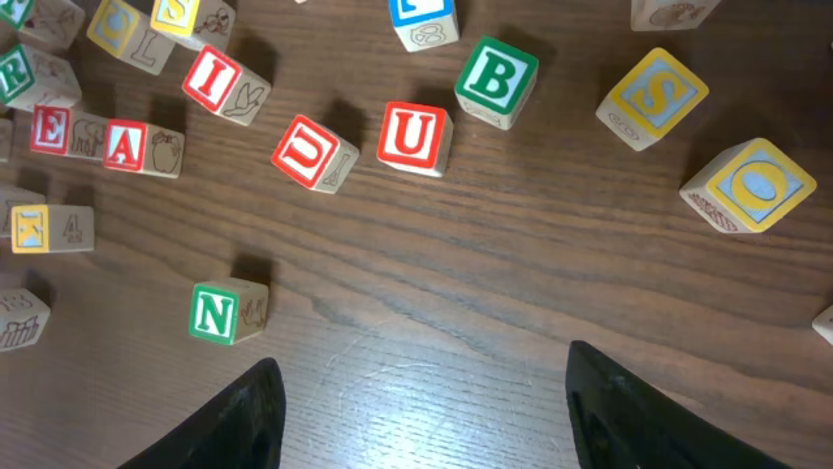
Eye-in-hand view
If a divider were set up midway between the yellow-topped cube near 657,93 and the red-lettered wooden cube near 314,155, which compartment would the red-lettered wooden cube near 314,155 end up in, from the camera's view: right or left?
Left
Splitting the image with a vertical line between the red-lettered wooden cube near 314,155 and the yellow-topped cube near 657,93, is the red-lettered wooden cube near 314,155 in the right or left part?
Left
